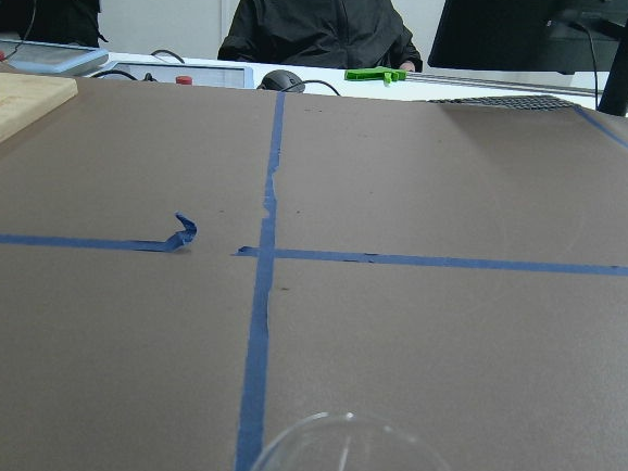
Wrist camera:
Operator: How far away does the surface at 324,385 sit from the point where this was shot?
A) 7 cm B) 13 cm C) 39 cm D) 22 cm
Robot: D
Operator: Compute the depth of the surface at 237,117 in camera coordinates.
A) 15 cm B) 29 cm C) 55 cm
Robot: C
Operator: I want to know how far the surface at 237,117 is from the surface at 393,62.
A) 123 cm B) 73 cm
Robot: A
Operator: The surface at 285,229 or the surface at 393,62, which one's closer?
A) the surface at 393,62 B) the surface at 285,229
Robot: B
